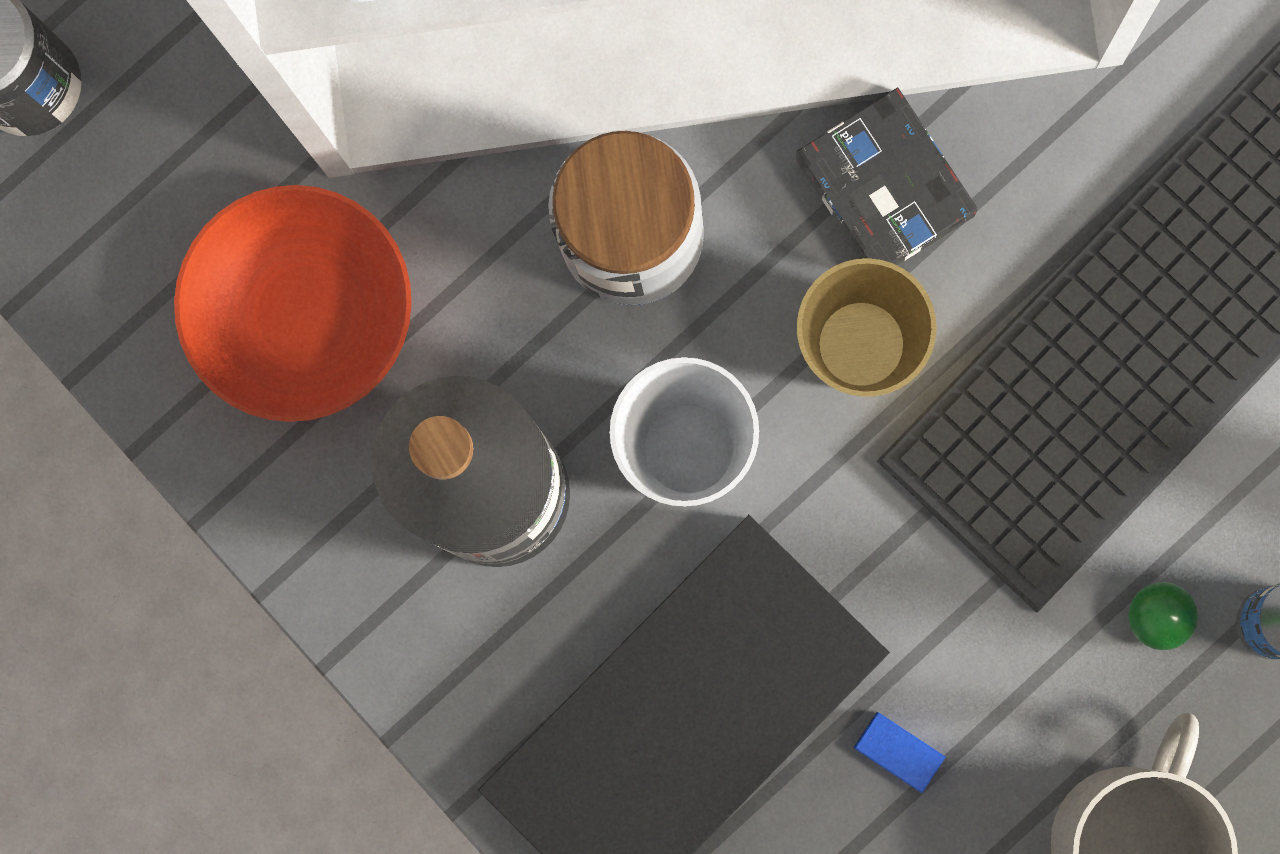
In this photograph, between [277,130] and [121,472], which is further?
[121,472]

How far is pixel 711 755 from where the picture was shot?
1606 mm

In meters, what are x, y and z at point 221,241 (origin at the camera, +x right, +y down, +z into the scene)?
(-0.250, -0.111, 1.652)

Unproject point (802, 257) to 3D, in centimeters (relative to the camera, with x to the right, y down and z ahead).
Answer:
(9.8, -10.2, 166.8)

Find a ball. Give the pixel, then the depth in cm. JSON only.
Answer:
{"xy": [1163, 616], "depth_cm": 160.0}

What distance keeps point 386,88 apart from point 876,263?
0.321m

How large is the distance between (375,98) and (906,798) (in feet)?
1.726

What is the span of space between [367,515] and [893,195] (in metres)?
0.368

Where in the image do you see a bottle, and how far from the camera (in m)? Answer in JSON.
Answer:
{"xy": [470, 472], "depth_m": 1.377}

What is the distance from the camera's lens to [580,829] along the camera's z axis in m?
1.605

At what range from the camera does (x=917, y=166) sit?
1.642m

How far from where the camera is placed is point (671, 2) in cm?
167.1

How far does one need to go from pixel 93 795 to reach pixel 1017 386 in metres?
1.211

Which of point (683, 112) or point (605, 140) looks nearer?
point (605, 140)

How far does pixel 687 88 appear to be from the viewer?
5.464 ft

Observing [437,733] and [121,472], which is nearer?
[437,733]

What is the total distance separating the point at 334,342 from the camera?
1670 mm

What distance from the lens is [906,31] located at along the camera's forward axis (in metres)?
1.664

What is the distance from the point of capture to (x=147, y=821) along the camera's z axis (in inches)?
99.78
